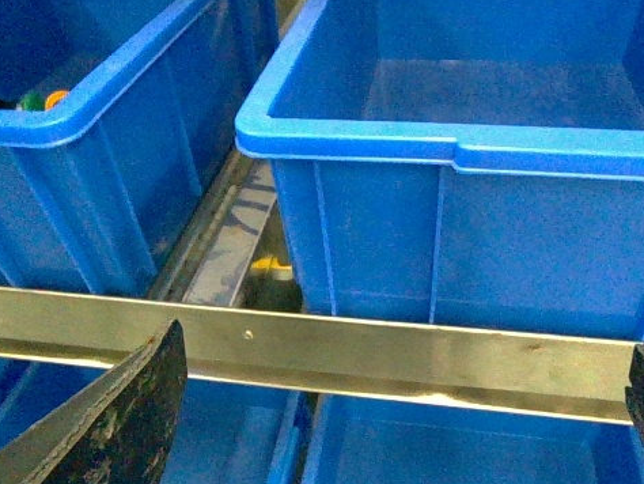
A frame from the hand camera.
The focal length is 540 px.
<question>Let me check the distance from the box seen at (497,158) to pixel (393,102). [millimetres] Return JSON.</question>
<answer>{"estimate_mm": 417}</answer>
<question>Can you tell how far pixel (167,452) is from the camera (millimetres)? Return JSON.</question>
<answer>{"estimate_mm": 94}</answer>
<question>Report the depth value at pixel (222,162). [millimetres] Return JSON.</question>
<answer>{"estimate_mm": 564}</answer>
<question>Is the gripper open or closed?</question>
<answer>It is open.</answer>
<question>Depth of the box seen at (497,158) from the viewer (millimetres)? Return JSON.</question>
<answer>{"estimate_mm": 246}</answer>
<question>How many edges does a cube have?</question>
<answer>Twelve edges.</answer>
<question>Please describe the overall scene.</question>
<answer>The photo shows blue plastic bins stored on a metal rack, with more blue bins on the level below. The large bin at the upper right appears empty, while the one at the upper left holds a few small colourful items. Dark gripper fingers are visible at the lower left and at the right edge.</answer>
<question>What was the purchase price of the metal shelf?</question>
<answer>The photo cannot show that.</answer>
